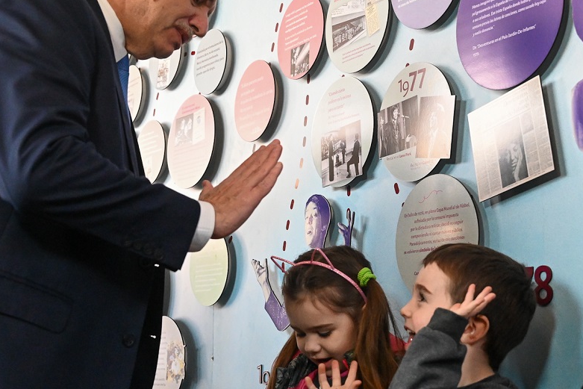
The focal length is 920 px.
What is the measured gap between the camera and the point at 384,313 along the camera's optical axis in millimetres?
1521

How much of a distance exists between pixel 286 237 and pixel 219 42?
2.00ft

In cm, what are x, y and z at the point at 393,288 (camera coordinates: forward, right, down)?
(161, 18, 17)

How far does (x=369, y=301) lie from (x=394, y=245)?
0.13 m

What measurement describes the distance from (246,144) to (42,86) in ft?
3.18

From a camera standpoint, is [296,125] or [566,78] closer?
[566,78]

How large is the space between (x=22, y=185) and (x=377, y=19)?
2.56ft

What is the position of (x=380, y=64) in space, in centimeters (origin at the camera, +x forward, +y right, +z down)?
(170, 17, -24)

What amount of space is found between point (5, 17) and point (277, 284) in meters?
0.90

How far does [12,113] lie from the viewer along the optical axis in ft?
3.94

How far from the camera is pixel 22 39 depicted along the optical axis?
4.10 feet

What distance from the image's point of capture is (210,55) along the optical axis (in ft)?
7.75

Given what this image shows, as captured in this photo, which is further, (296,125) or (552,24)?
(296,125)

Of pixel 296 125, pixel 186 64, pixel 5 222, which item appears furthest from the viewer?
pixel 186 64

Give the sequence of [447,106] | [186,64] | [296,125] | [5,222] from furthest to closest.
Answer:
[186,64] → [296,125] → [447,106] → [5,222]

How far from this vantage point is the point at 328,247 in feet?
5.56

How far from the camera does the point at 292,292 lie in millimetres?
1625

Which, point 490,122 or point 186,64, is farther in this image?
point 186,64

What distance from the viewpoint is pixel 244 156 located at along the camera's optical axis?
2.18m

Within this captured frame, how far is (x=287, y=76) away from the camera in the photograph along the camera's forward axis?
2019 millimetres

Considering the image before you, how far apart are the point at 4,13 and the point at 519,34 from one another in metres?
0.72

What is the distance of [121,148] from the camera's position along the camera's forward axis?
1.36m

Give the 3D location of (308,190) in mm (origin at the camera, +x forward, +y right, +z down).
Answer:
(1911, 39, -8)
